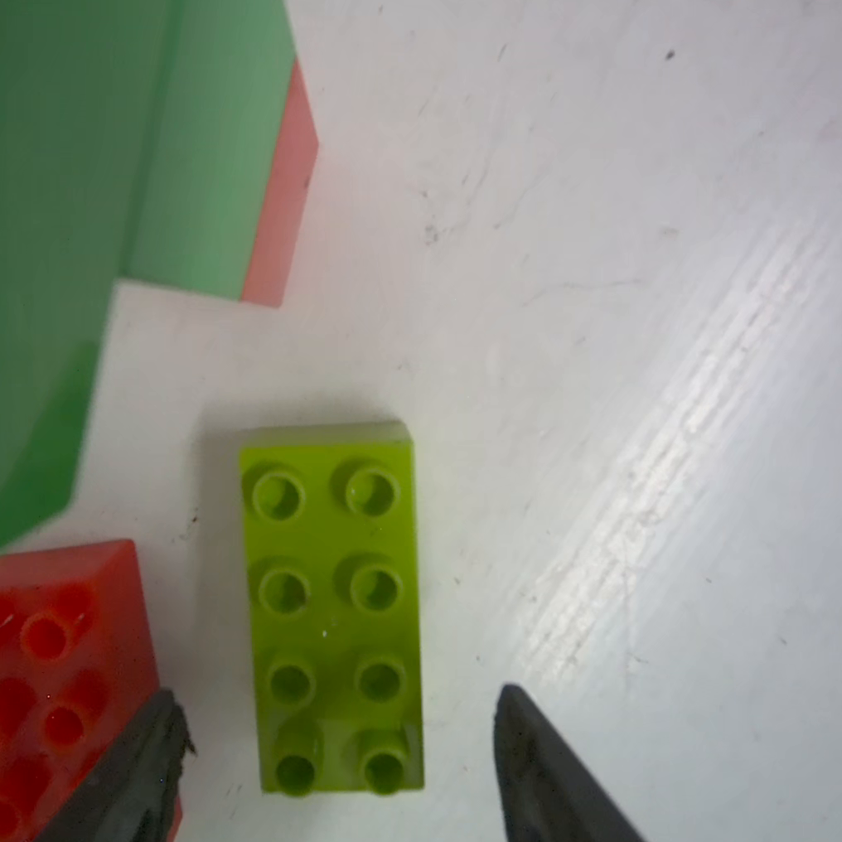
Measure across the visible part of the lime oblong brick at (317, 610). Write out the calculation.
Real span ≈ 3.0 cm
Opposite edges: (249, 613), (419, 607)
Span in the image = √((419 − 249)² + (613 − 607)²) = 170 px
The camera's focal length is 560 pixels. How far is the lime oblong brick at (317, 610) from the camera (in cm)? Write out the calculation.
Distance from the camera = focal length × real span ÷ span in the image = 560 × 3.0 ÷ 170 = 9.9 cm
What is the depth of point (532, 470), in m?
0.117
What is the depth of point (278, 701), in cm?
10.1
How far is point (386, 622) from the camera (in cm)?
10.0
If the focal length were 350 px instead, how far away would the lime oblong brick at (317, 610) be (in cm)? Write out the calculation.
Distance from the camera = focal length × real span ÷ span in the image = 350 × 3.0 ÷ 170 = 6.2 cm
